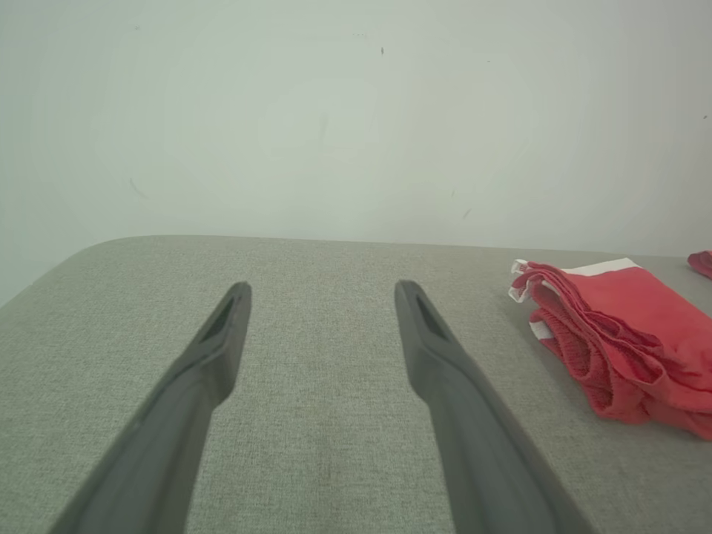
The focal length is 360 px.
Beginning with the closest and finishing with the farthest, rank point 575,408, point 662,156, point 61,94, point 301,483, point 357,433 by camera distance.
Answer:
1. point 301,483
2. point 357,433
3. point 575,408
4. point 61,94
5. point 662,156

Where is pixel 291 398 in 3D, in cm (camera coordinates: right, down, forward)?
(-4.4, 9.1, 23.9)

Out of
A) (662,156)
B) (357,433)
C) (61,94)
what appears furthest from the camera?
(662,156)

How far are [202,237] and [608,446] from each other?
46.4 centimetres

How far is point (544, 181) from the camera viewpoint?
0.671 meters

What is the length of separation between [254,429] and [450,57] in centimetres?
59.0

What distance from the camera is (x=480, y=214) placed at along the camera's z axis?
683 mm

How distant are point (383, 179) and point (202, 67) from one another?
0.337 metres

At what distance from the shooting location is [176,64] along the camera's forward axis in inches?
20.79

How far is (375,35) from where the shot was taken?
547mm

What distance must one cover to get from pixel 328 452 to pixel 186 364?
16.6 centimetres

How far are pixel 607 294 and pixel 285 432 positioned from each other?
0.290m

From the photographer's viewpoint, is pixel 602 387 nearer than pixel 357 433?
No

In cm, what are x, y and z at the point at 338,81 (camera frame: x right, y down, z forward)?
(-2.8, -28.7, 56.6)

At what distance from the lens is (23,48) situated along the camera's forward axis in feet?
1.602

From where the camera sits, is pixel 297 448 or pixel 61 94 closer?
pixel 297 448

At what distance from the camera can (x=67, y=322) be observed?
0.289 m

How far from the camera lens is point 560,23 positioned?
570 mm

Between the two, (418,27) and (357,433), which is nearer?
(357,433)

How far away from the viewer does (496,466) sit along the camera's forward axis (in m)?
0.063

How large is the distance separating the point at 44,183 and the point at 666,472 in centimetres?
85.6

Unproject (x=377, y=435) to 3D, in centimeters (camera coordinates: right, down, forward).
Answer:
(1.4, 10.6, 22.3)

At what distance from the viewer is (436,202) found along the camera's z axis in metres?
0.664
